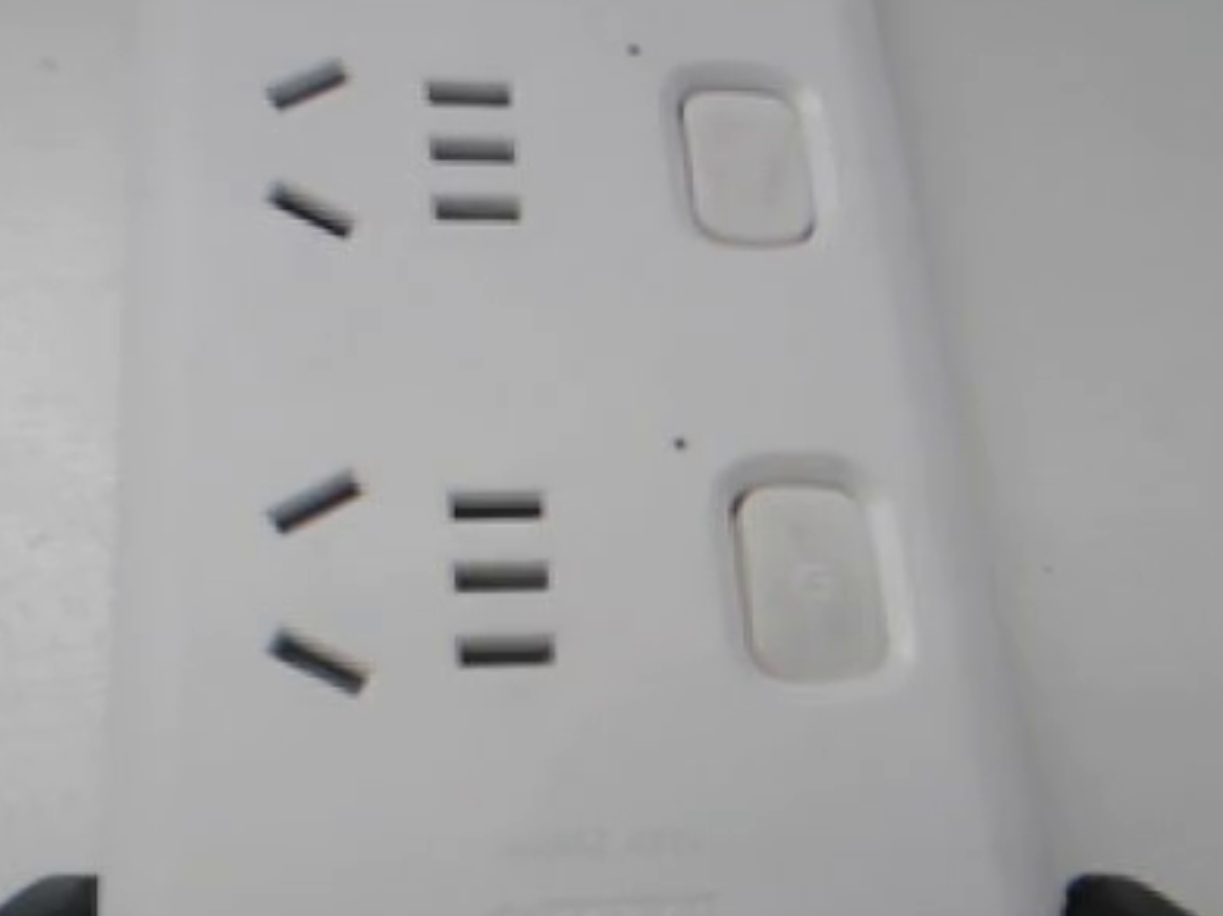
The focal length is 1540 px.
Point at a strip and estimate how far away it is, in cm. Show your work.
Location: (556, 741)
Edges: (123, 624), (992, 624)
Span in pixels = 992 − 123 = 869 px
True span ≈ 7.1 cm
Depth = focal length × true span ÷ span in pixels = 1540 × 7.1 ÷ 869 = 12.6 cm
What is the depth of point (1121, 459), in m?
0.167
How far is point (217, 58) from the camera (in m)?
0.141
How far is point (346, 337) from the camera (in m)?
0.131
